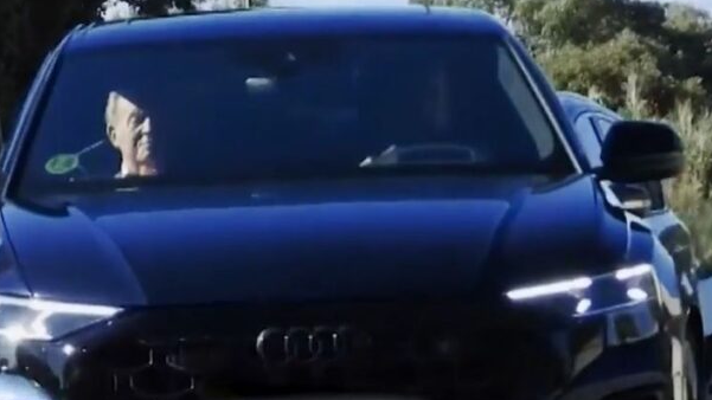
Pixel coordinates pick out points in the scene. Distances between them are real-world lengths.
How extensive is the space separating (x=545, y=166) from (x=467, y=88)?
434 mm

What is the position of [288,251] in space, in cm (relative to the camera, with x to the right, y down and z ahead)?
(-15, 11, 461)

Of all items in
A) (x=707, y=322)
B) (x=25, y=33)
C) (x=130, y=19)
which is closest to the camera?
(x=130, y=19)

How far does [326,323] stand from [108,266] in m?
0.54

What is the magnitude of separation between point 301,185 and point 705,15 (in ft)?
180

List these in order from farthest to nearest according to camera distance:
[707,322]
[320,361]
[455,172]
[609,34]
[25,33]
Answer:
1. [609,34]
2. [25,33]
3. [707,322]
4. [455,172]
5. [320,361]

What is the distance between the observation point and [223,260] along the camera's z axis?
4589 mm

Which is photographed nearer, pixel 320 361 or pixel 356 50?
pixel 320 361

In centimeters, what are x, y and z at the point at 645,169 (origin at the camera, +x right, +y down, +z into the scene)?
(78, -8, 563)

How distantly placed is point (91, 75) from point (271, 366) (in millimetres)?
1881

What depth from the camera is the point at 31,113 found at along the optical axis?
19.4 feet

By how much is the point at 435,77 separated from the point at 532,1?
53.5 metres

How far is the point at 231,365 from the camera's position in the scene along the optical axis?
4.39m

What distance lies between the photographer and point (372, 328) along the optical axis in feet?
14.4

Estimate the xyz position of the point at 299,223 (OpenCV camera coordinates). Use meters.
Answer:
(-0.13, 0.05, 4.80)

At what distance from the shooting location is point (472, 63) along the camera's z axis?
594 centimetres

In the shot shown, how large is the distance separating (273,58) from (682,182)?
11.0 m

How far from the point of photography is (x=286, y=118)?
574 cm

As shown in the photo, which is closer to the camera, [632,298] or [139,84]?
[632,298]

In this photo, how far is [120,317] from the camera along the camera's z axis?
4436mm

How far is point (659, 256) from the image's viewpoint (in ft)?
16.4

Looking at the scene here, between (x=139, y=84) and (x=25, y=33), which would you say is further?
(x=25, y=33)

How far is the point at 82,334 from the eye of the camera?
4446 millimetres
